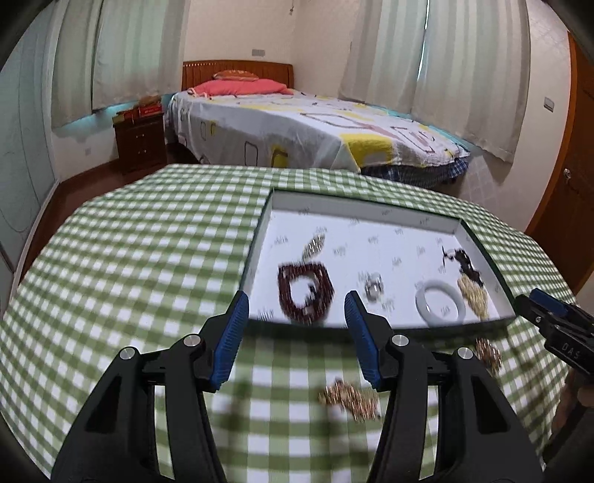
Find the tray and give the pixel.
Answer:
(255, 256)

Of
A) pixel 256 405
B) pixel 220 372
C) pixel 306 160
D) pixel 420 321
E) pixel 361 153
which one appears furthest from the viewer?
pixel 306 160

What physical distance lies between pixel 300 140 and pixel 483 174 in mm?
1533

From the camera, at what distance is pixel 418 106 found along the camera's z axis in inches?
55.39

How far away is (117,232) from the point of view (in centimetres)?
26.2

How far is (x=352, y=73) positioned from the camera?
1.68m

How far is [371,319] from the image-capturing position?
0.287ft

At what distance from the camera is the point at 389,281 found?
0.809ft

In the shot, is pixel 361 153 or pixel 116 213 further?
pixel 361 153

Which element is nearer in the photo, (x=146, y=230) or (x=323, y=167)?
(x=146, y=230)

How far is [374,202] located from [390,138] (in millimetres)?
429

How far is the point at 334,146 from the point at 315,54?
2357 mm

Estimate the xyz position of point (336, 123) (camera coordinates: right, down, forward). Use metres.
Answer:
(0.123, -0.367, 0.652)

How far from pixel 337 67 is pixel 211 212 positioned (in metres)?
2.38

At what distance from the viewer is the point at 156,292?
20.0 centimetres

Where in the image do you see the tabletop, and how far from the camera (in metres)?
(129, 260), 0.225 metres

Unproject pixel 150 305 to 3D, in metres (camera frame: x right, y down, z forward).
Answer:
(-0.145, 0.065, 0.187)

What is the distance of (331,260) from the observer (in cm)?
26.5

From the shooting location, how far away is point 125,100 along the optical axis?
132.5cm
